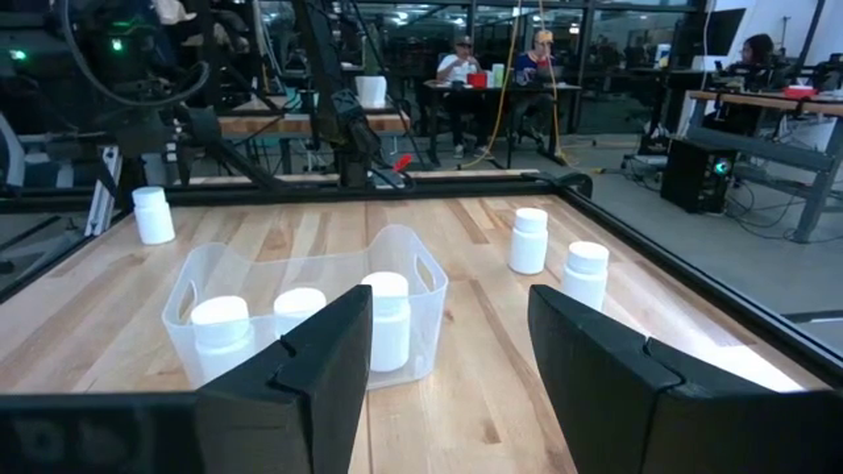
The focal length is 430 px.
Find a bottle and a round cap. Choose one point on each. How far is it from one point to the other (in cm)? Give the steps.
Bottle: at (528, 252), depth ≈ 49.9 cm
Round cap: at (586, 252), depth ≈ 39.7 cm
Offset in the image plane ≈ 2.8 cm
Depth offset = 49.9 - 39.7 = 10.2 cm
Straight-line distance = √(offset in the image plane² + depth offset²) = √(2.8² + 10.2²) = 10.6 cm
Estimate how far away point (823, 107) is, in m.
2.456
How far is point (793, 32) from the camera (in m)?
3.476
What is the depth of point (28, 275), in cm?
48.6
